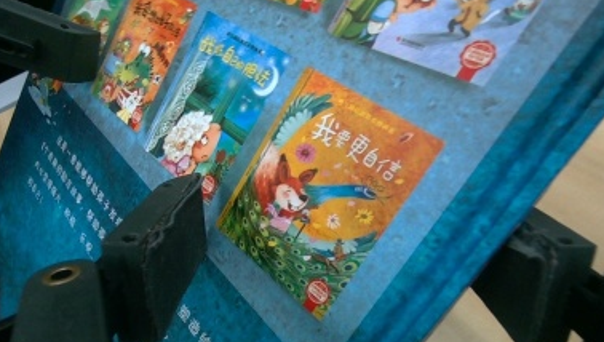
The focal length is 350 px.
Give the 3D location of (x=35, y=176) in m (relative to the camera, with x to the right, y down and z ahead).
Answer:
(-0.134, 0.003, 0.171)

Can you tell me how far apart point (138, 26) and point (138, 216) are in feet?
0.331

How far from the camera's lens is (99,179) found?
0.456 ft

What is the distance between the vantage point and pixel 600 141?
0.270 m

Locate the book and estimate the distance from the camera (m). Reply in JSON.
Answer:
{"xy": [451, 117], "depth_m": 0.081}

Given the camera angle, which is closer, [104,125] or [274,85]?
[274,85]

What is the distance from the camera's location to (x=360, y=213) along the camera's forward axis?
0.090 metres

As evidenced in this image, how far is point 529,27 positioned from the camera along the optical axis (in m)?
0.074

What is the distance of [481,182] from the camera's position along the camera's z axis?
0.253 ft

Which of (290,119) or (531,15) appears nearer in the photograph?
(531,15)

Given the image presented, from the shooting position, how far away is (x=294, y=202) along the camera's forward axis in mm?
100

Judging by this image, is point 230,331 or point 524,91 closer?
point 524,91

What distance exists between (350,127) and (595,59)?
0.052 meters

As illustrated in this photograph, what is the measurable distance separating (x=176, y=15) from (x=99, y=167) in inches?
2.74

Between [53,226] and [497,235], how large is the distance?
18.2 cm

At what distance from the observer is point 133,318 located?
65 millimetres

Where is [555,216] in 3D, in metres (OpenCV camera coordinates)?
(0.172, 0.031, 0.237)

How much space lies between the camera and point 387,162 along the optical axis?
8.8 cm
